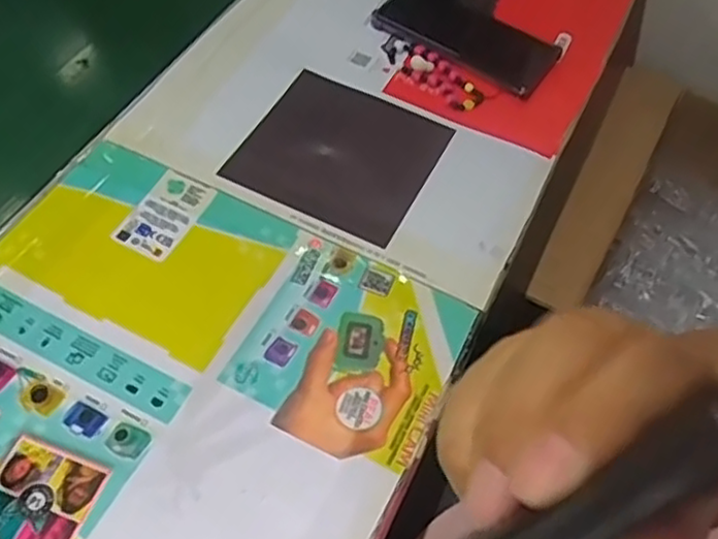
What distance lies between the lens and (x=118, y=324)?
0.490m

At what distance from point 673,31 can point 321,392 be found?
2.063ft

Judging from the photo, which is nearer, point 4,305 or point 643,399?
point 643,399

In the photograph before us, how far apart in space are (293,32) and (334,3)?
0.214ft

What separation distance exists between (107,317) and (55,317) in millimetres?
33

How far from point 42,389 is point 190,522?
0.424ft

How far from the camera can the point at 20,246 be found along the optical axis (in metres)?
0.516

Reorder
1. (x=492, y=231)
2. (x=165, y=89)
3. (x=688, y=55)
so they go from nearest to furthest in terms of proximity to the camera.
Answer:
(x=492, y=231) → (x=165, y=89) → (x=688, y=55)

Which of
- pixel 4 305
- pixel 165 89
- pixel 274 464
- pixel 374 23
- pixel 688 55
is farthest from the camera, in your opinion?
pixel 688 55

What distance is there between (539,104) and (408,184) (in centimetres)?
15.6

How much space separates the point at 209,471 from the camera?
0.439 meters

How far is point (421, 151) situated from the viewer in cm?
58.1

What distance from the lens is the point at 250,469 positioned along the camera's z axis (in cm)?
44.0

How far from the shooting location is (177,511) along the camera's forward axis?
0.425 metres

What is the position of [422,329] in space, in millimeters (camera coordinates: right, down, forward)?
(44, 41, 494)

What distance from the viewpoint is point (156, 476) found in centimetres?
43.5

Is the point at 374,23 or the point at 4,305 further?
the point at 374,23

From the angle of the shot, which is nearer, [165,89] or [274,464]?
[274,464]

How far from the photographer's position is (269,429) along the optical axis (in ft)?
1.483

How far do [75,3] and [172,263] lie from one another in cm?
51.9

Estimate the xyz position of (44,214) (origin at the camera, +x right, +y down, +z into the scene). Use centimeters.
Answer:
(-22.9, -4.1, 52.9)

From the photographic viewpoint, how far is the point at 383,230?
542 millimetres

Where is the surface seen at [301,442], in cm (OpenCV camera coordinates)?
(-3.5, 10.6, 44.7)
